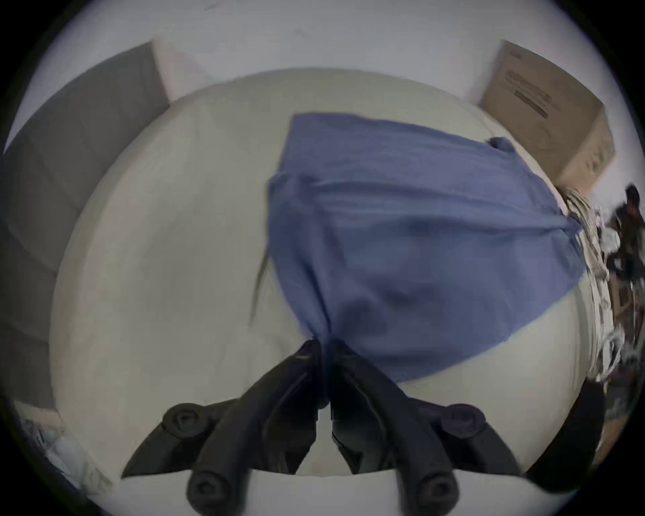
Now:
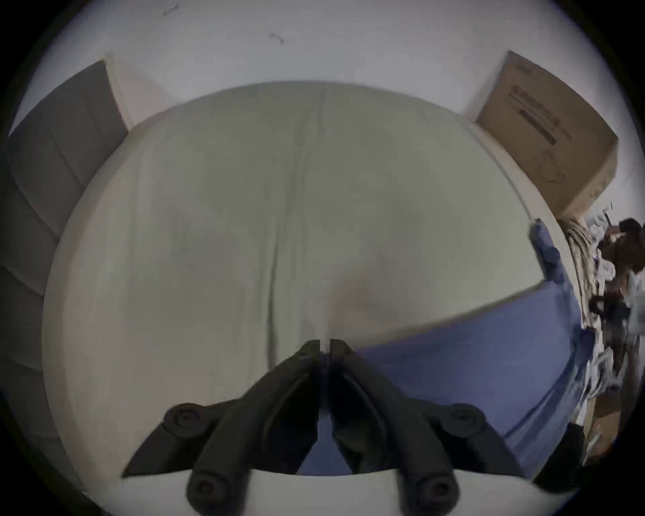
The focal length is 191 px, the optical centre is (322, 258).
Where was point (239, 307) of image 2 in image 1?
[264, 141]
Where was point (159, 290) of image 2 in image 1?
[211, 145]
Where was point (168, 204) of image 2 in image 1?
[221, 117]
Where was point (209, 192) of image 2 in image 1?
[251, 110]
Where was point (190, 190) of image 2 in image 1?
[238, 111]
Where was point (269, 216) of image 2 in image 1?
[289, 114]
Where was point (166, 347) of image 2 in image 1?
[206, 165]
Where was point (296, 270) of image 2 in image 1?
[303, 129]
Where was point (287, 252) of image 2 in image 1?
[298, 124]
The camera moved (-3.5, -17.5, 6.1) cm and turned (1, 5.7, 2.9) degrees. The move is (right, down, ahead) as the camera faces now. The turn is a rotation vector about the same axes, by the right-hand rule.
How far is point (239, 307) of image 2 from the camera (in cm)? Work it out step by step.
Match in image 1: (264, 141)
Lens distortion: too large to triangulate
Depth by eye ≈ 13.5 cm
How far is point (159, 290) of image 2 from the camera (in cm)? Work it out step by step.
Match in image 1: (211, 145)
Lens distortion: too large to triangulate
Depth by eye ≈ 13.0 cm
